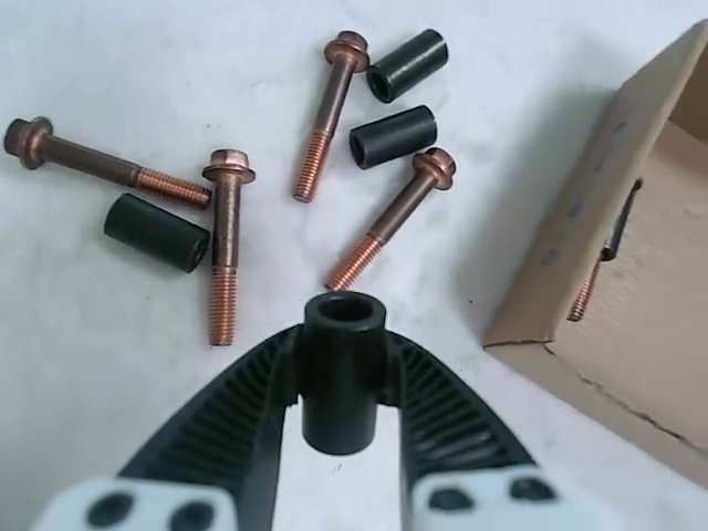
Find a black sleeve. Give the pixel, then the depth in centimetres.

column 344, row 399, 12.2 centimetres

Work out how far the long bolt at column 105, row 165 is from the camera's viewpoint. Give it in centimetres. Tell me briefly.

19.2 centimetres, roughly.

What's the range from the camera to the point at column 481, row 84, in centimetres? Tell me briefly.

Roughly 23.7 centimetres.

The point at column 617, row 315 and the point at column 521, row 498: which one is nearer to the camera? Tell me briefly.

The point at column 521, row 498, by the look of it.

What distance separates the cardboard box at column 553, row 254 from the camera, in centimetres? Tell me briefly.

Close to 19.7 centimetres.

